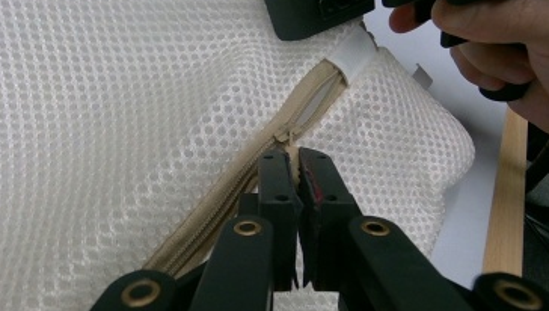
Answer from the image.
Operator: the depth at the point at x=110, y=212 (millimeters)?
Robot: About 118mm.
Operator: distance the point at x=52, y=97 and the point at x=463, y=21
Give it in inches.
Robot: Somewhere around 6.5in.
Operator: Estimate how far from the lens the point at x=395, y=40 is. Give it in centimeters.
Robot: 26.4cm or so.
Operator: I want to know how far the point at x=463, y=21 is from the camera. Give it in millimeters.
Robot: Looks like 128mm.
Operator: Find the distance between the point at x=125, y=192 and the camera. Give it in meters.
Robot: I'd estimate 0.120m.
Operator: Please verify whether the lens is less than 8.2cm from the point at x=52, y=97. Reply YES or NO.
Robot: NO
